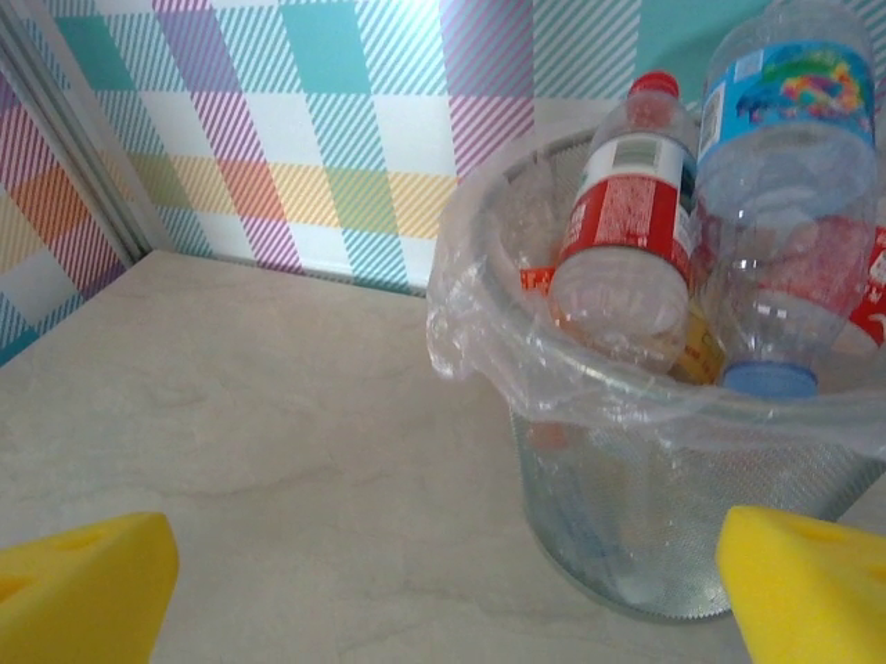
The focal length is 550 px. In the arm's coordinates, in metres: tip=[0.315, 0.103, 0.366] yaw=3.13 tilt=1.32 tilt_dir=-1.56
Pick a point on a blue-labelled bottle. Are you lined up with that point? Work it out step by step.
Blue-labelled bottle: at (784, 97)
Where the gripper would land if lowered vertically: below the picture
Offset right in the picture ~ 0.149 m
Offset up in the picture ~ 0.193 m
Picture right, in the arm's axes = (cos(yaw), sin(yaw)) = (cos(3.13), sin(3.13)) = (-1.000, 0.012)
Picture up, in the arm's axes = (-sin(yaw), cos(yaw)) = (-0.012, -1.000)
Move = offset right * picture right + offset up * picture up = 0.149 * (-1.000, 0.012) + 0.193 * (-0.012, -1.000) = (-0.151, -0.191) m
New position = tip + move = (0.315, 0.103) + (-0.151, -0.191) = (0.164, -0.088) m
Distance to move = sqrt((-0.151)**2 + (-0.191)**2) = 0.243 m
Lined up (within 0.02 m)? 0.243 >= 0.02, so no
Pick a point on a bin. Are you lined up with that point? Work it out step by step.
Bin: at (649, 534)
Where the gripper would land if lowered vertically: below the picture
Offset right in the picture ~ 0.100 m
Offset up in the picture ~ 0.114 m
Picture right, in the arm's axes = (cos(yaw), sin(yaw)) = (cos(3.13), sin(3.13)) = (-1.000, 0.012)
Picture up, in the arm's axes = (-sin(yaw), cos(yaw)) = (-0.012, -1.000)
Move = offset right * picture right + offset up * picture up = 0.100 * (-1.000, 0.012) + 0.114 * (-0.012, -1.000) = (-0.101, -0.113) m
New position = tip + move = (0.315, 0.103) + (-0.101, -0.113) = (0.214, -0.010) m
Distance to move = sqrt((-0.101)**2 + (-0.113)**2) = 0.152 m
Lined up (within 0.02 m)? 0.152 >= 0.02, so no
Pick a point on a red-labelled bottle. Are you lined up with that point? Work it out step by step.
Red-labelled bottle: at (629, 208)
Where the gripper would land if lowered vertically: below the picture
Offset right in the picture ~ 0.085 m
Offset up in the picture ~ 0.182 m
Picture right, in the arm's axes = (cos(yaw), sin(yaw)) = (cos(3.13), sin(3.13)) = (-1.000, 0.012)
Picture up, in the arm's axes = (-sin(yaw), cos(yaw)) = (-0.012, -1.000)
Move = offset right * picture right + offset up * picture up = 0.085 * (-1.000, 0.012) + 0.182 * (-0.012, -1.000) = (-0.087, -0.181) m
New position = tip + move = (0.315, 0.103) + (-0.087, -0.181) = (0.228, -0.078) m
Distance to move = sqrt((-0.087)**2 + (-0.181)**2) = 0.201 m
Lined up (within 0.02 m)? 0.201 >= 0.02, so no
